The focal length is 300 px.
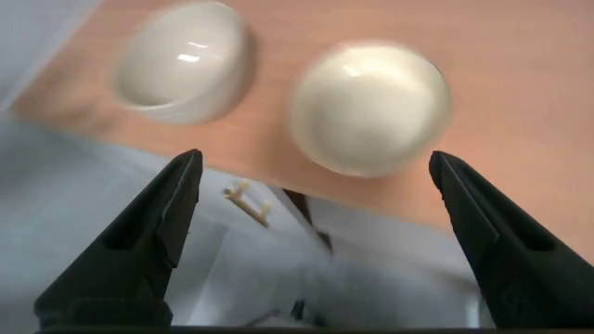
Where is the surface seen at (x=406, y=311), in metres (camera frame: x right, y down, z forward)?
(0.330, 0.428, 0.881)

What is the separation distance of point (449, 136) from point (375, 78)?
0.295ft

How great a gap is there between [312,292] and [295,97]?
82.0 cm

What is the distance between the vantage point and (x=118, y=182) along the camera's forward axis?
714 millimetres

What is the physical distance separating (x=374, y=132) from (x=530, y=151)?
0.407 feet

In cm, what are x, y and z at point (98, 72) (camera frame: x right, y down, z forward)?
(-29.1, -13.9, 45.1)

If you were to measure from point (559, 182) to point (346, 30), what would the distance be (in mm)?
250

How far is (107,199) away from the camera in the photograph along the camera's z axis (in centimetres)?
70.0

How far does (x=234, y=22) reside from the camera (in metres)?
0.32

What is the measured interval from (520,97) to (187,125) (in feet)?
1.10

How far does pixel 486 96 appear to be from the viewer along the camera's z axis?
0.27 meters

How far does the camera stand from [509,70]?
271 millimetres

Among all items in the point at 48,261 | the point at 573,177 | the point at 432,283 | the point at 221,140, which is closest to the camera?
the point at 573,177

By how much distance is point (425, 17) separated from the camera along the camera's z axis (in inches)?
12.71

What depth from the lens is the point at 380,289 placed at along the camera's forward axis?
91.9 cm

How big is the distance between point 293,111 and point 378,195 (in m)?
0.11

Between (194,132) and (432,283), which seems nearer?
(194,132)

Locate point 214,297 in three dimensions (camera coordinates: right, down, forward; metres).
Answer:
(-0.273, 0.457, 1.044)

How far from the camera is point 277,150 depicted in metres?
0.31

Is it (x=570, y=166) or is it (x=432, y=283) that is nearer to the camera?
(x=570, y=166)

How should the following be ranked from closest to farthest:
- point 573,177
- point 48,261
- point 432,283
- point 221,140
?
1. point 573,177
2. point 221,140
3. point 48,261
4. point 432,283

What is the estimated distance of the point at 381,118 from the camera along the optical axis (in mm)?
283

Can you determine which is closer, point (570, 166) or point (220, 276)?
point (570, 166)
